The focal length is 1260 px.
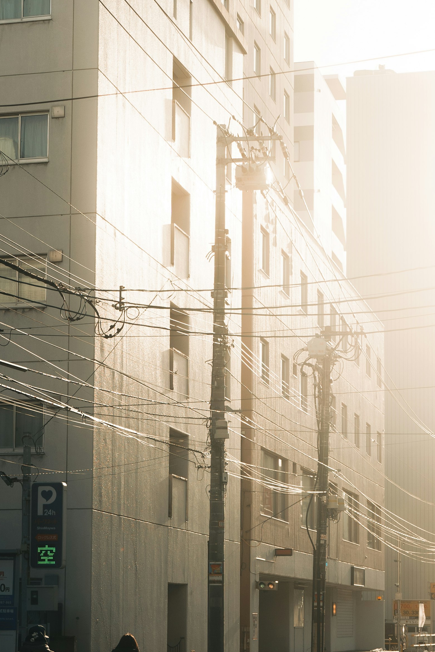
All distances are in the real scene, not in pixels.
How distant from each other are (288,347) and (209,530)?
56.6 ft

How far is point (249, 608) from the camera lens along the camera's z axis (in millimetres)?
39148

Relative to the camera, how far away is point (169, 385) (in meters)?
32.6

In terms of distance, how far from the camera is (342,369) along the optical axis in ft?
185

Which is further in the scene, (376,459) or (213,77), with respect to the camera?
(376,459)

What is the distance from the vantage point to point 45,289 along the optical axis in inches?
1092

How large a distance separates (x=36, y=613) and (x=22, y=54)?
1253 centimetres

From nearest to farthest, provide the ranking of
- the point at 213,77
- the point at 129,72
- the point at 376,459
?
the point at 129,72 → the point at 213,77 → the point at 376,459

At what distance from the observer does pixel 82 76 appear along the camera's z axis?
2840cm

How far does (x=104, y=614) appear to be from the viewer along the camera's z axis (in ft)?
86.9

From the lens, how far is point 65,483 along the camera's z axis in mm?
24869

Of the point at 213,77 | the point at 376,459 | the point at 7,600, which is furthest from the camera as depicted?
the point at 376,459

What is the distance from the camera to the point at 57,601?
25.1m

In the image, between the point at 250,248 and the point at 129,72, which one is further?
the point at 250,248

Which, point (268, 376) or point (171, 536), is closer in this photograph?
point (171, 536)

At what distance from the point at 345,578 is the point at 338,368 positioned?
9.42 m

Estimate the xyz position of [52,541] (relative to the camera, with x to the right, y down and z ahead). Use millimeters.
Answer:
(-3023, 3934, 22851)

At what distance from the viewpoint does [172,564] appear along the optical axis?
31904 mm

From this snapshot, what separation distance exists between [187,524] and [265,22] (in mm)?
23222

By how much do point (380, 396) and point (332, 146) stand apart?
1664cm

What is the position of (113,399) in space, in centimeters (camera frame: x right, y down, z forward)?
(-234, 167, 2838)

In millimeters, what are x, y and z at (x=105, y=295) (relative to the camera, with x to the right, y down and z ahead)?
(-2483, -643, 28175)

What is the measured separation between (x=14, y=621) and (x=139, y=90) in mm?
13283
